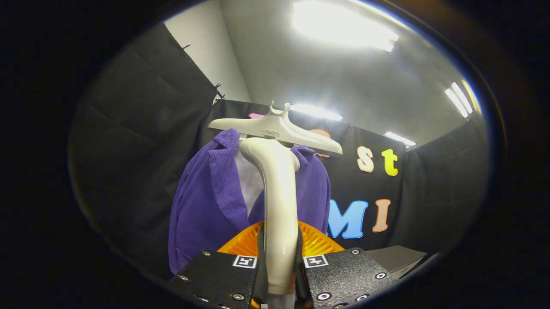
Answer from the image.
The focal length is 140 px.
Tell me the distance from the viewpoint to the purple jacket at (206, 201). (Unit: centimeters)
24.9 cm
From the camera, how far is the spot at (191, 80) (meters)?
0.754 m
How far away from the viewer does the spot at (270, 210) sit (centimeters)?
11.1 cm
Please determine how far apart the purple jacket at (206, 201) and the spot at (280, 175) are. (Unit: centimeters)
21.0 cm
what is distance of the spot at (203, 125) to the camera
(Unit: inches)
35.5 in
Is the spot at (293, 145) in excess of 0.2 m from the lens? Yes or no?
Yes
